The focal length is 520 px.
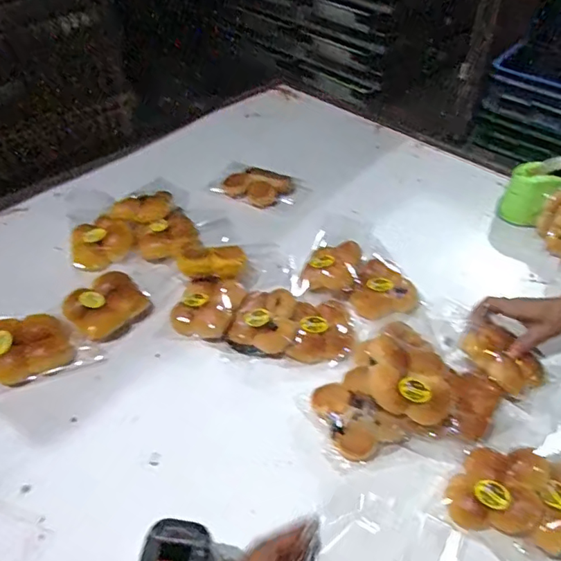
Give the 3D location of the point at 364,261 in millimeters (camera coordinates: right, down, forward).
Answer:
(147, -33, 907)

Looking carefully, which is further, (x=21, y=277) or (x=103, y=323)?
(x=21, y=277)

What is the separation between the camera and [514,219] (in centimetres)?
101.9

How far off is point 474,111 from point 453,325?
1.238 metres

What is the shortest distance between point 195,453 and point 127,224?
0.456m

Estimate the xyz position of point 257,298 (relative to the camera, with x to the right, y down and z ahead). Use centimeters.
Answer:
(-3.6, 2.9, 83.3)

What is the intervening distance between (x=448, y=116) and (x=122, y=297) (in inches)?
57.33

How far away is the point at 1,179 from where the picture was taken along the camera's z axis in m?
1.092

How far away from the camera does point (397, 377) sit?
2.226ft

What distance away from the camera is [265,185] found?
42.43 inches

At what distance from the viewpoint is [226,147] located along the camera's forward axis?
48.90 inches

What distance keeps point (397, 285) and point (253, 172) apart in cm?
41.1

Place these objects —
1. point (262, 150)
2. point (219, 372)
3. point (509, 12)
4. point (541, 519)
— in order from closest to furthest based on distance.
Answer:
point (541, 519) < point (219, 372) < point (262, 150) < point (509, 12)

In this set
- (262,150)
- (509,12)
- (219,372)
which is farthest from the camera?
(509,12)

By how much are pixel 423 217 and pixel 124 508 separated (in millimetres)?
782

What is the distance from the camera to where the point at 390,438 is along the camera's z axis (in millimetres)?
675

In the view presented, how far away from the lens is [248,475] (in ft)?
2.206

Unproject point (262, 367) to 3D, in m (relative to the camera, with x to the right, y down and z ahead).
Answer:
(-0.027, 0.132, 0.787)

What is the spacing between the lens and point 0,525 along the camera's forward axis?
2.063 feet

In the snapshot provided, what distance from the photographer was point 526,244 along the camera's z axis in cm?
100.5

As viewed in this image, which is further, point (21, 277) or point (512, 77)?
point (512, 77)

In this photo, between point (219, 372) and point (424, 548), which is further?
point (219, 372)

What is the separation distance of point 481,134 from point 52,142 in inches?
54.43
